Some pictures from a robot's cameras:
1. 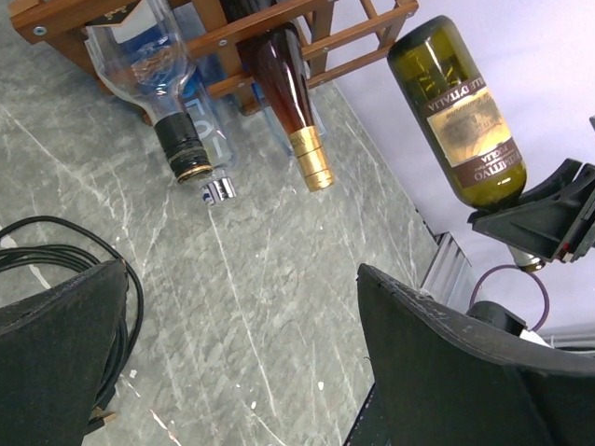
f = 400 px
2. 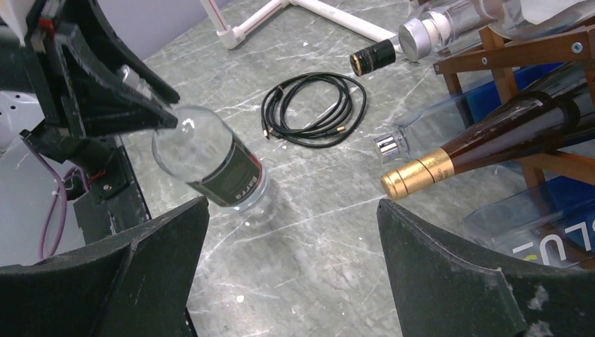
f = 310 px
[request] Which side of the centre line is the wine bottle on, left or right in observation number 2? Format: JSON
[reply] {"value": "left"}
